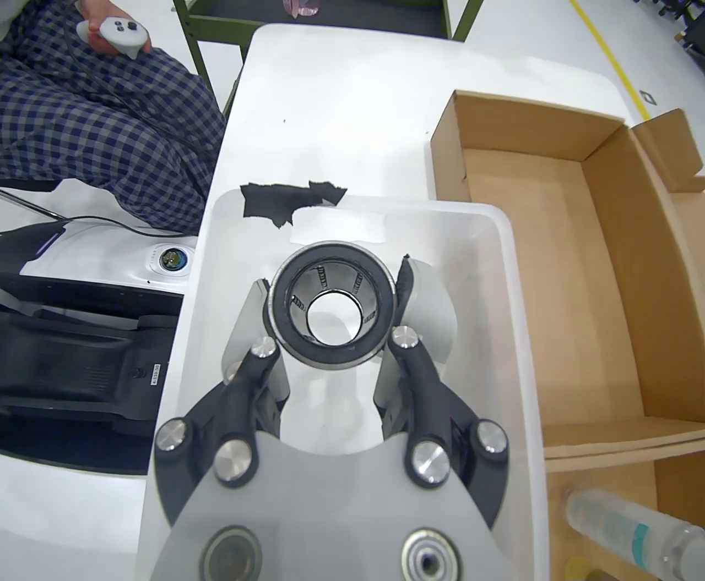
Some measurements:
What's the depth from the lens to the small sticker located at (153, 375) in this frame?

50.8 centimeters

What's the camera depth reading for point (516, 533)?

12.9 centimeters

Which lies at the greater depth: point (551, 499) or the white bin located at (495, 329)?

point (551, 499)

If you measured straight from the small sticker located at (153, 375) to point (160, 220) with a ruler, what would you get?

30.6 centimeters

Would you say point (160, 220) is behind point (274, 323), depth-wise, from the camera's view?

yes

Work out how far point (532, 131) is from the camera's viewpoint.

28.0 centimeters

